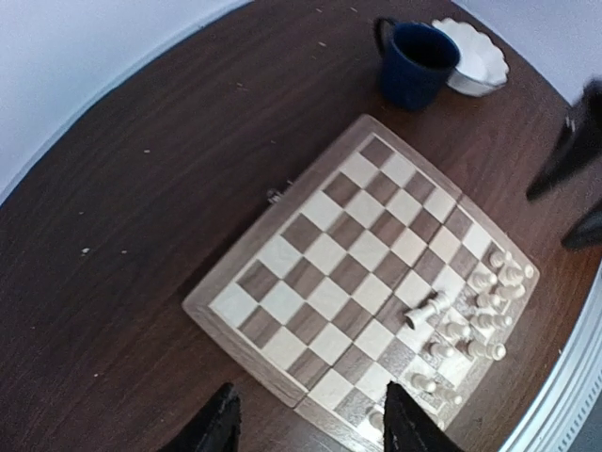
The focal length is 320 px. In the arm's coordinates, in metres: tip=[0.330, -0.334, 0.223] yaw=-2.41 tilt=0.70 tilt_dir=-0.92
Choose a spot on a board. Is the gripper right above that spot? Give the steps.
Board: at (372, 233)
Spot straight below the gripper: (299, 349)
Offset right in the image ≈ 0.071 m
Offset up in the image ≈ 0.111 m
Image right, in the arm's axes = (cos(yaw), sin(yaw)) = (cos(-2.41), sin(-2.41)) = (-0.744, -0.668)
Image up, in the arm's axes = (-sin(yaw), cos(yaw)) = (0.668, -0.744)
Move = offset right × image right + offset up × image up = 0.071 × (-0.744, -0.668) + 0.111 × (0.668, -0.744) = (0.021, -0.130) m
Target = tip + move = (0.330, -0.334) + (0.021, -0.130) = (0.351, -0.464) m
Distance to move = √(0.021² + (-0.130)²) = 0.132 m
Lined up (within 0.02 m)? 0.132 ≥ 0.02, so no
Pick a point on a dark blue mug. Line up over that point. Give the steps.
Dark blue mug: at (420, 56)
Spot straight below the gripper: (299, 349)
Offset right in the image ≈ 0.153 m
Offset up in the image ≈ 0.345 m
Image right, in the arm's axes = (cos(yaw), sin(yaw)) = (cos(-2.41), sin(-2.41)) = (-0.744, -0.668)
Image up, in the arm's axes = (-sin(yaw), cos(yaw)) = (0.668, -0.744)
Move = offset right × image right + offset up × image up = 0.153 × (-0.744, -0.668) + 0.345 × (0.668, -0.744) = (0.117, -0.359) m
Target = tip + move = (0.330, -0.334) + (0.117, -0.359) = (0.447, -0.693) m
Distance to move = √(0.117² + (-0.359)²) = 0.378 m
Lined up before the move (within 0.02 m)? 0.378 ≥ 0.02, so no
